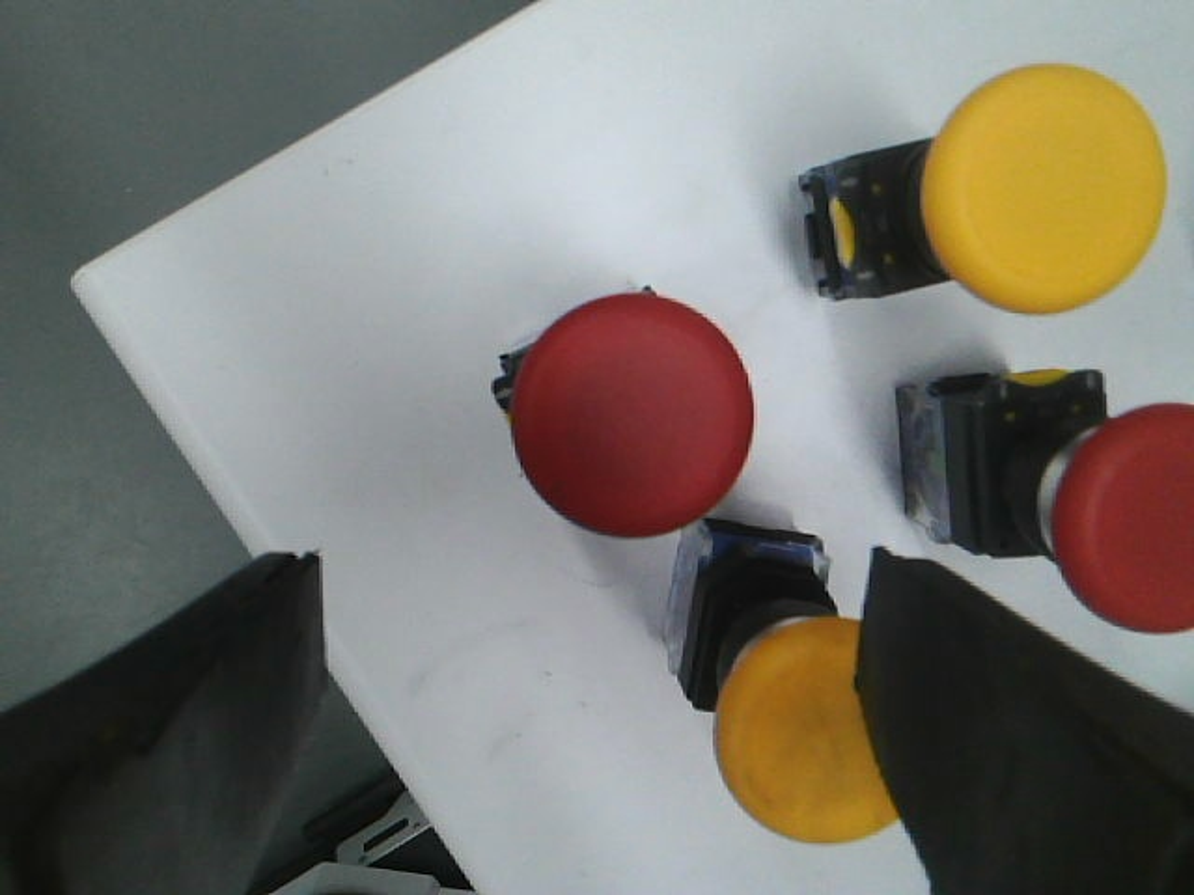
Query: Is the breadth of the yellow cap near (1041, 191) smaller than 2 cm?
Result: Nope
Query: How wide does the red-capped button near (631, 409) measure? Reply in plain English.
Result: About 3.8 cm across.
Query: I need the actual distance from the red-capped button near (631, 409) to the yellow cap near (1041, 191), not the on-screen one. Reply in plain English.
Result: I'd say 7.2 cm.
